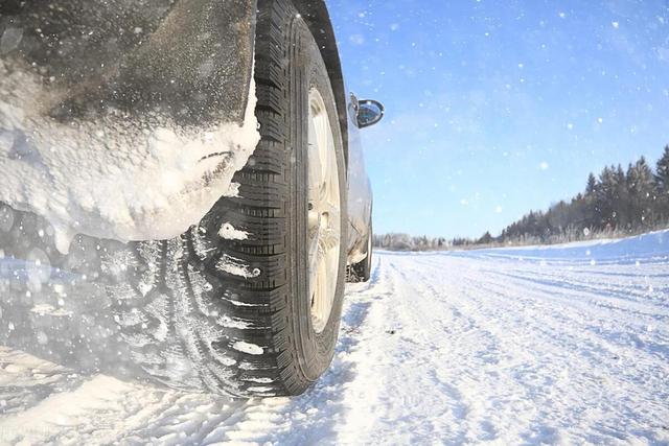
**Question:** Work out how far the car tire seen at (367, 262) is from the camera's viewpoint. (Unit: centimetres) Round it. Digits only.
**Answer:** 467

